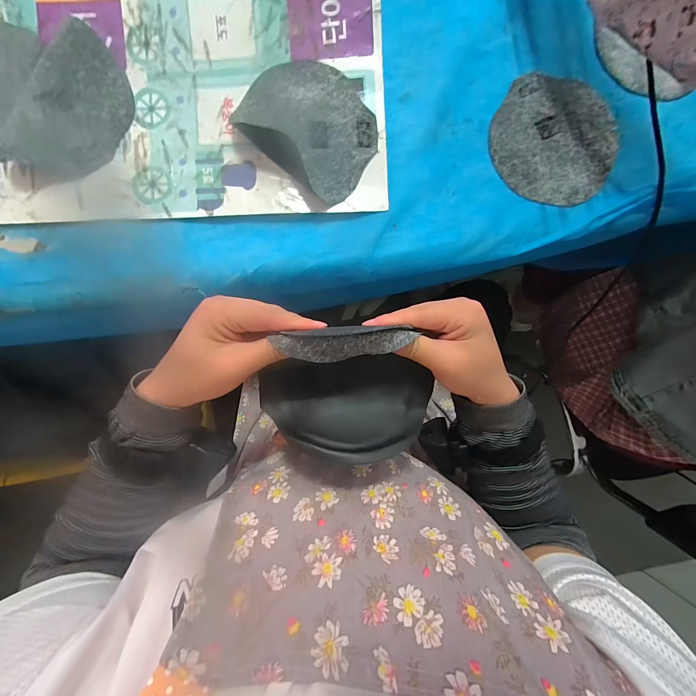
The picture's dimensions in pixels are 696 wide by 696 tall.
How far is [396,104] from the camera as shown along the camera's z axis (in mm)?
353

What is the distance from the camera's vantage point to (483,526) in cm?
25.1

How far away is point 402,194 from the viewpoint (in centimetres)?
34.6

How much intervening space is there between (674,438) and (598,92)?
0.47 meters

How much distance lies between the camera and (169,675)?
155 mm

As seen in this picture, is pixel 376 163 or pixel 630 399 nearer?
pixel 376 163

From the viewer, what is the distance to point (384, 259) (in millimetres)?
345

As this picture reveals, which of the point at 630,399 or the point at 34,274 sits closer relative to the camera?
the point at 34,274

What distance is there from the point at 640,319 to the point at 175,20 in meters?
0.75

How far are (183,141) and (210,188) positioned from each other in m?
0.06

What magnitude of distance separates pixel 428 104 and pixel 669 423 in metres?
0.53

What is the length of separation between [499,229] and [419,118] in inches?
5.97

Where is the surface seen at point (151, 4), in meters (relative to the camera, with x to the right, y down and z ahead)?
(-0.205, -0.358, 0.332)

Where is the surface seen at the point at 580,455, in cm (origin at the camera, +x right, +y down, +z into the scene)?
(53.8, 24.8, 73.7)

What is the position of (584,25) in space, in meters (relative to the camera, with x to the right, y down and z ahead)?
(0.272, -0.370, 0.366)

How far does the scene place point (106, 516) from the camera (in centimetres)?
26.9

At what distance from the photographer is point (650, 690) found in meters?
0.17

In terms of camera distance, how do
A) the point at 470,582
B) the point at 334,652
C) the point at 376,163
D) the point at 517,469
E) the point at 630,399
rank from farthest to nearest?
1. the point at 630,399
2. the point at 376,163
3. the point at 517,469
4. the point at 470,582
5. the point at 334,652

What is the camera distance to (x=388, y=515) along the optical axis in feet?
0.78

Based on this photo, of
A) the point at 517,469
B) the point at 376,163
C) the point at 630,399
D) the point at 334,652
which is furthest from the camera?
the point at 630,399

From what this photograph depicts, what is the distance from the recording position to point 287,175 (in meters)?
0.34
